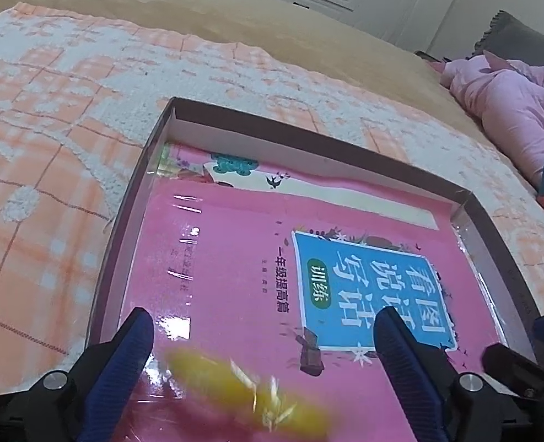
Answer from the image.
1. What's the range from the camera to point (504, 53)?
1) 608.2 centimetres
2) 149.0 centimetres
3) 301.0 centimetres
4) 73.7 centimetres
2
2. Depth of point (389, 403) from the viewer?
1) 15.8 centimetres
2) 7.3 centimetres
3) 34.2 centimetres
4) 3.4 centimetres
1
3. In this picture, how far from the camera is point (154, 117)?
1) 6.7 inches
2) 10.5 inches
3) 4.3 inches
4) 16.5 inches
2
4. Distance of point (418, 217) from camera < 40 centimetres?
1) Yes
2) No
1
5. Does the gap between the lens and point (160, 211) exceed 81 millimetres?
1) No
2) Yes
2
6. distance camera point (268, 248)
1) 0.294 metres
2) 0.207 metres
2
